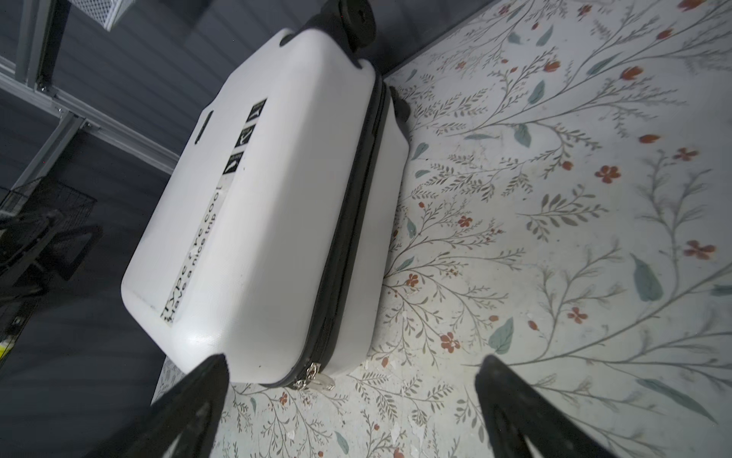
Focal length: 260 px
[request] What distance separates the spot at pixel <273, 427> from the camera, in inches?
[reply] 14.4 inches.
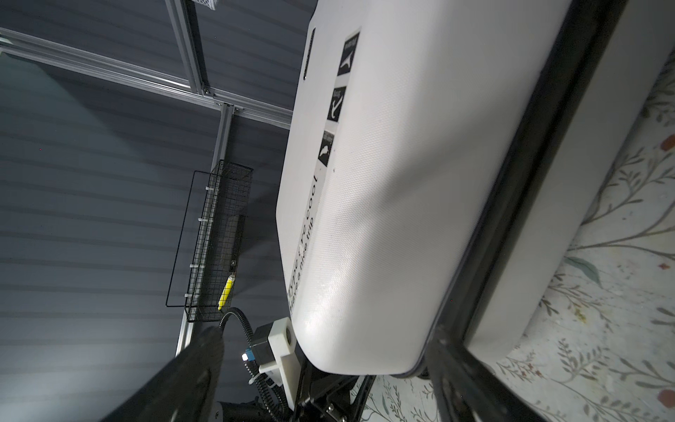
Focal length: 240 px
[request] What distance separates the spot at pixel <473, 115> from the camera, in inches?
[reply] 4.9 inches.
